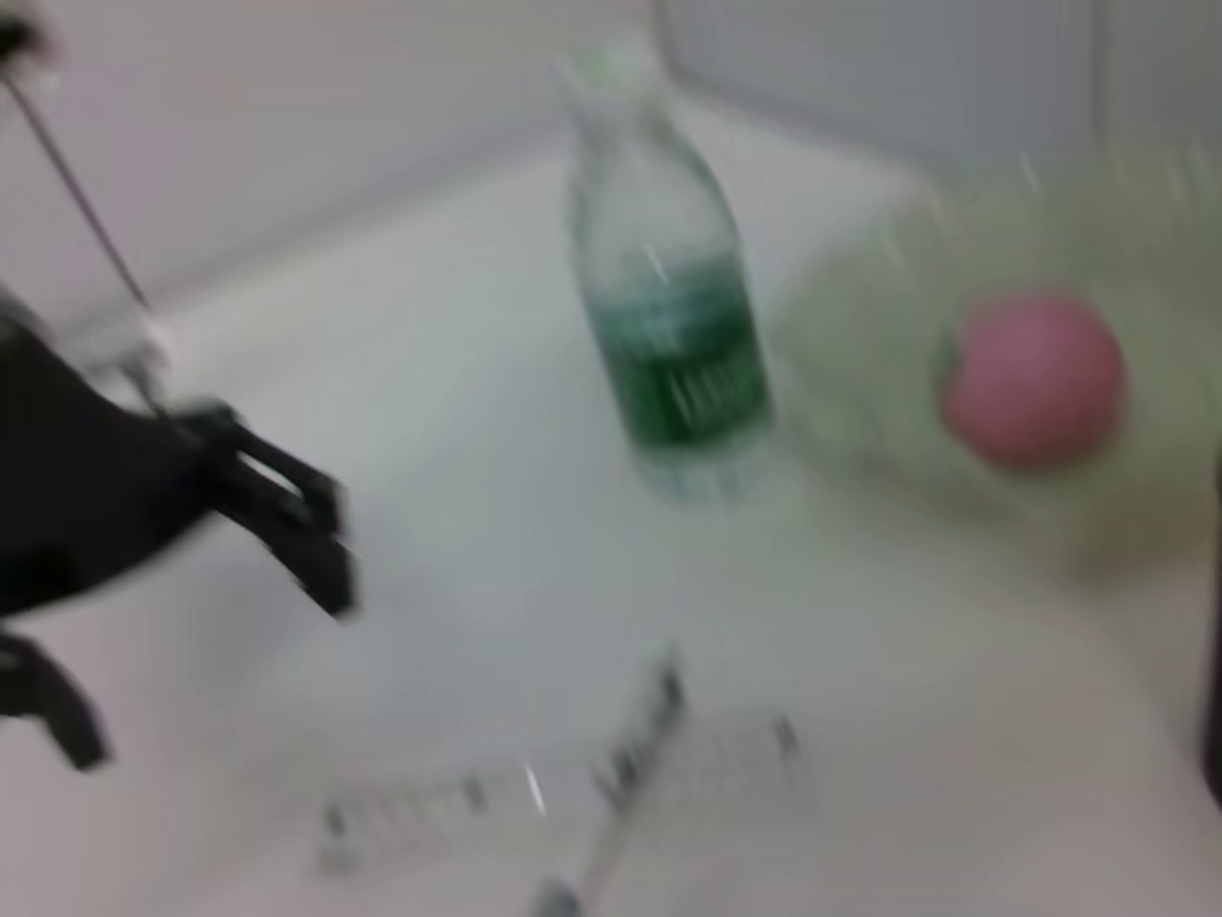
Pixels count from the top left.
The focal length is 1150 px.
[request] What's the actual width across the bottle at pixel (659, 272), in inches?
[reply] 2.3 inches.
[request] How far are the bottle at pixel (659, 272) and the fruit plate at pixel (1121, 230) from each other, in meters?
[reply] 0.212 meters.
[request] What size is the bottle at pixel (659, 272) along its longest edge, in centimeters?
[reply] 17.1 centimeters.
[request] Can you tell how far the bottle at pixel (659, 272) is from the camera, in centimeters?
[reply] 39.3 centimeters.
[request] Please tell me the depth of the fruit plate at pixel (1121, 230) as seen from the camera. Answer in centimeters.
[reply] 47.8 centimeters.
